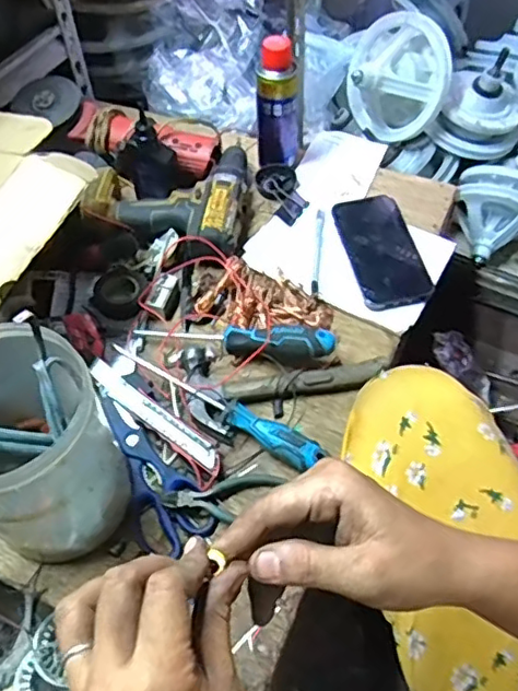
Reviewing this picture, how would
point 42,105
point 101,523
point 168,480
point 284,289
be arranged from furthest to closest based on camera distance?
point 42,105, point 284,289, point 168,480, point 101,523

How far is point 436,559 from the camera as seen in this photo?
312mm

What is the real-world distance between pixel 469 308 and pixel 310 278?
1.052ft

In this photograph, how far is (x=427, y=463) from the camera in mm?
521

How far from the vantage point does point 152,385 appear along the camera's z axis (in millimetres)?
662

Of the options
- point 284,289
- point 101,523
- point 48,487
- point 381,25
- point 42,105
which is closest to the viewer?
point 48,487

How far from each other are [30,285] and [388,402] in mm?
426

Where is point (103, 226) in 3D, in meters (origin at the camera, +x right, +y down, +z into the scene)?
(-0.184, -0.140, 0.734)

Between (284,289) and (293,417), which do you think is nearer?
(293,417)

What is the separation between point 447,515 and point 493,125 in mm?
601

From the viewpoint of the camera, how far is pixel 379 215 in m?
0.773

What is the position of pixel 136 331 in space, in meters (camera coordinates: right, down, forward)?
(-0.136, -0.015, 0.689)

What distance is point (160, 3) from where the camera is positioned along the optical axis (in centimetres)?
100.4

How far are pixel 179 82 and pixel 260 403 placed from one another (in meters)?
0.559

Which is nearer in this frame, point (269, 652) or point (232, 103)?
point (269, 652)

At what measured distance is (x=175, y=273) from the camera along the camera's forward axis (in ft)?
2.385

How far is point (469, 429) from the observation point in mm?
531

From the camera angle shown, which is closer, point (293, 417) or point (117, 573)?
point (117, 573)

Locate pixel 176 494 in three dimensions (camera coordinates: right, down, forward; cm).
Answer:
(-7.6, 13.6, 57.5)

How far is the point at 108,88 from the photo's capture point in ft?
3.542

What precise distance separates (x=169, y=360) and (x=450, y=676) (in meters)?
0.383

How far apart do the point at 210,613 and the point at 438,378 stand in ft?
1.094

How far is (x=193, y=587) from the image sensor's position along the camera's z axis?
0.286 m
